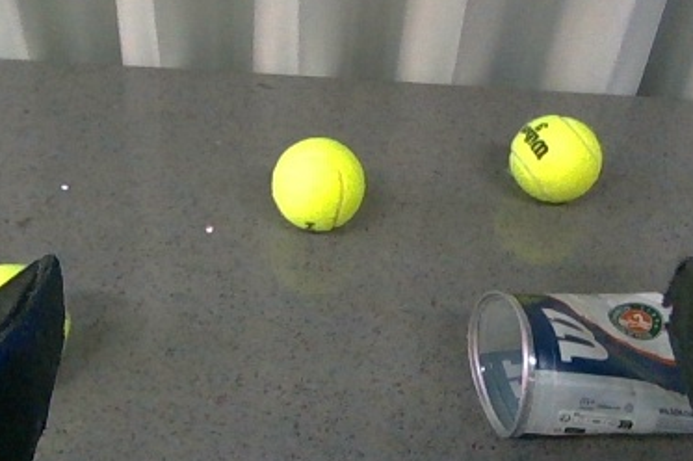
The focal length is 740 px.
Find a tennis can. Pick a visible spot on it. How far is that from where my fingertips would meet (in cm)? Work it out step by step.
Where the fingertips would meet: pixel (357, 289), depth ≈ 10.2 cm
Tennis can: pixel (582, 363), depth ≈ 36.6 cm
Ahead = object depth - fingertip depth = 36.6 - 10.2 = 26.4 cm
Right of the fingertips ≈ 13.5 cm
Down from the fingertips ≈ 9.3 cm
Distance = sqrt(ahead^2 + right^2 + down^2) = sqrt(26.4^2 + 13.5^2 + 9.3^2) = 31.1 cm
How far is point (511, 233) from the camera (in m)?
0.558
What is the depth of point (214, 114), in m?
0.682
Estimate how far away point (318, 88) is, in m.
0.737
